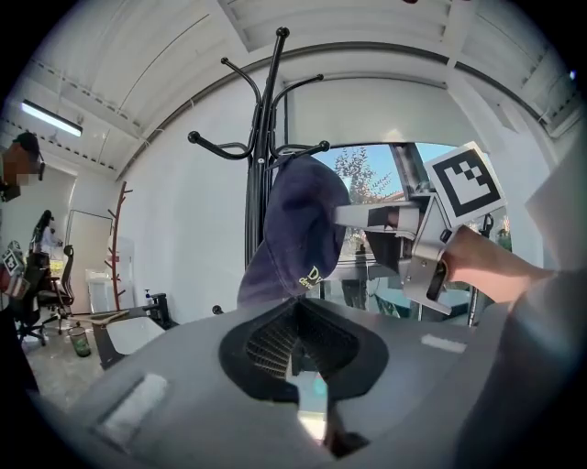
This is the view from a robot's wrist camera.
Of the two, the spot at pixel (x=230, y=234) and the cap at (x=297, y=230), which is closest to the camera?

cap at (x=297, y=230)

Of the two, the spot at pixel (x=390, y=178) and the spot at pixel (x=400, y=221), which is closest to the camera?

spot at pixel (x=400, y=221)

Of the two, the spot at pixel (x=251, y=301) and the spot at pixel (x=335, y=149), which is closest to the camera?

spot at pixel (x=251, y=301)

